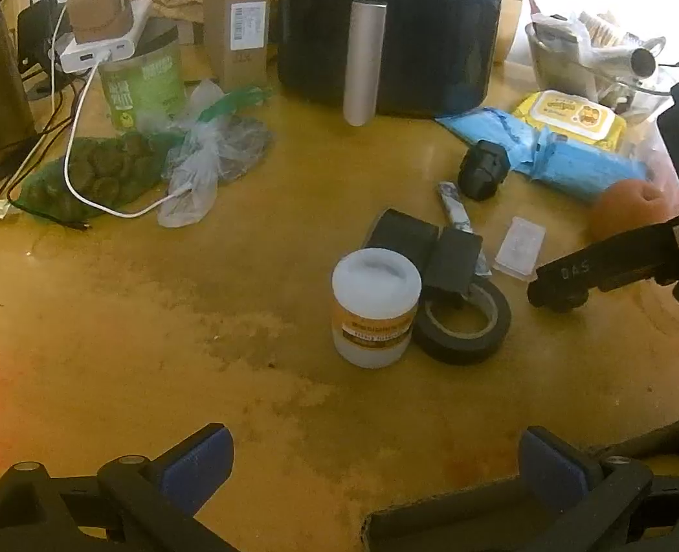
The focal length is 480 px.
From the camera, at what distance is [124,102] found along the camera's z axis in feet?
1.568

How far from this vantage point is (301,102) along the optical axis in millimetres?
562

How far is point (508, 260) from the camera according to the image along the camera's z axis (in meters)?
0.380

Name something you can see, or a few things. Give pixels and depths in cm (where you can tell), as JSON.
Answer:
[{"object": "round wooden table", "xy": [134, 330], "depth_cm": 33.7}, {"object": "green canister", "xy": [144, 83], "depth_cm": 46.8}, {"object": "white charging cable", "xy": [68, 155]}]

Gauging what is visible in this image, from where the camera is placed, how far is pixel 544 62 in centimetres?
53.1

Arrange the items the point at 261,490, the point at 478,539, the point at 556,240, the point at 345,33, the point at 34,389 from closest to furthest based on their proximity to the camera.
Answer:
the point at 478,539 < the point at 261,490 < the point at 34,389 < the point at 556,240 < the point at 345,33

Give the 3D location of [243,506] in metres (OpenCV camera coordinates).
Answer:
(-0.058, 0.132, 0.254)

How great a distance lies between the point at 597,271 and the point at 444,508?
14.4 cm

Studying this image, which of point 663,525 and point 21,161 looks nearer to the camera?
point 663,525

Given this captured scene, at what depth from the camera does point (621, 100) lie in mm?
505

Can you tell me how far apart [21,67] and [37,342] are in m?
0.565

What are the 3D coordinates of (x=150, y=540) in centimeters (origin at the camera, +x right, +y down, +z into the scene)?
(-3.3, 4.4, 6.8)

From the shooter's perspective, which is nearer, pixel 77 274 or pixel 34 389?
pixel 34 389

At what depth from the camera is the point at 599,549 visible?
0.061 m

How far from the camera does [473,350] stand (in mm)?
310

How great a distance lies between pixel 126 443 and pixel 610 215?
422mm

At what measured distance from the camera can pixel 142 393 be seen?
0.990ft

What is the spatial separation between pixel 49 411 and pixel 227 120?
330 mm
